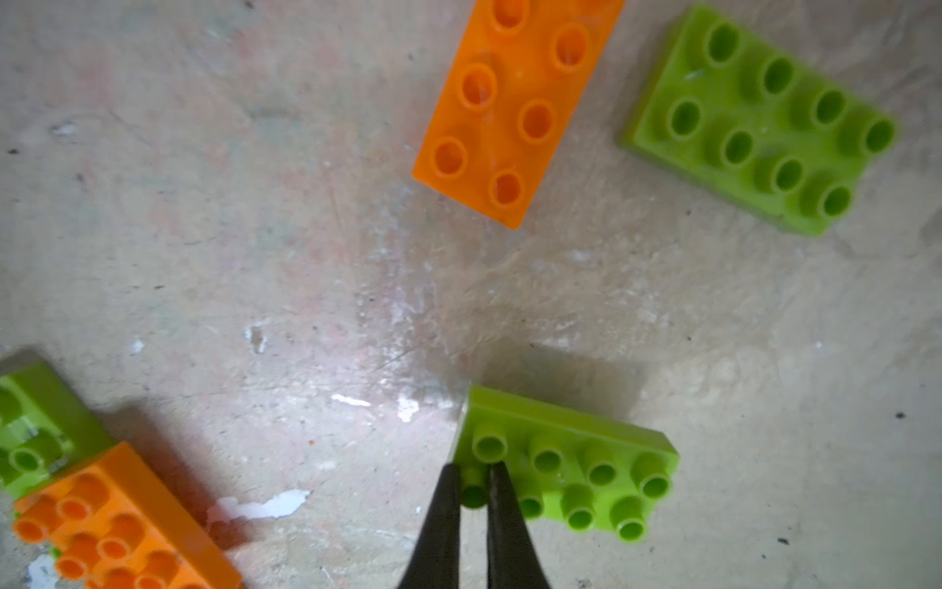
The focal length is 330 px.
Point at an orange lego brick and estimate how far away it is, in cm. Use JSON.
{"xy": [531, 45], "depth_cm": 7.9}
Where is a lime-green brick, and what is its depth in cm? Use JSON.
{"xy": [737, 115], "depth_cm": 8.5}
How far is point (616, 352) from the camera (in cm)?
11.4
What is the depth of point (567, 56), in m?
0.079
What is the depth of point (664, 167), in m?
0.096
